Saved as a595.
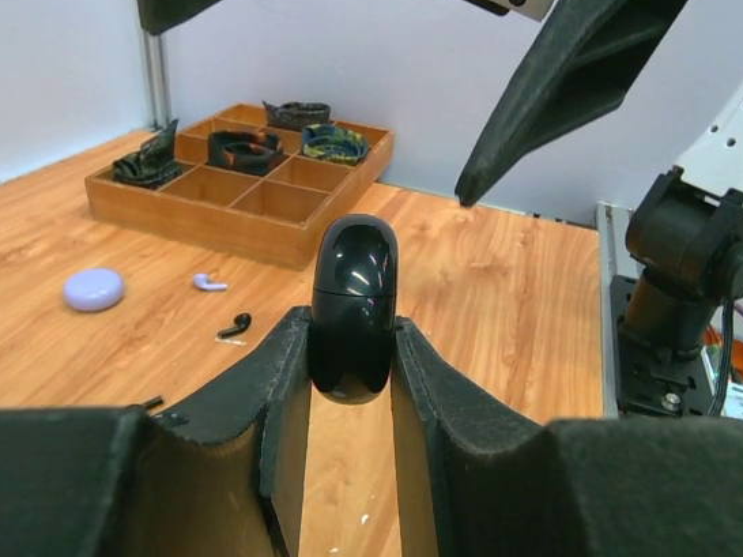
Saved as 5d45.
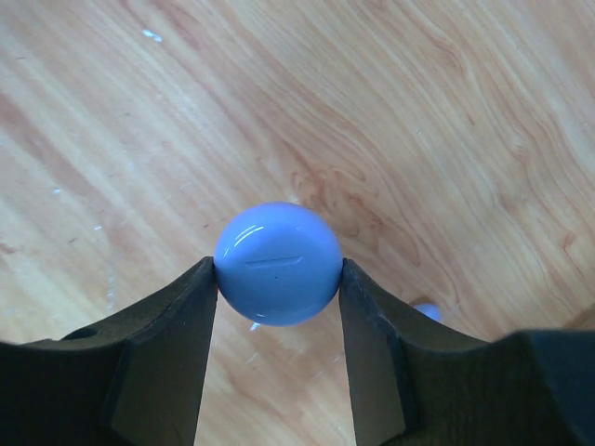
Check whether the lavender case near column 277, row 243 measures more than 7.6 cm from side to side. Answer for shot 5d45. nope
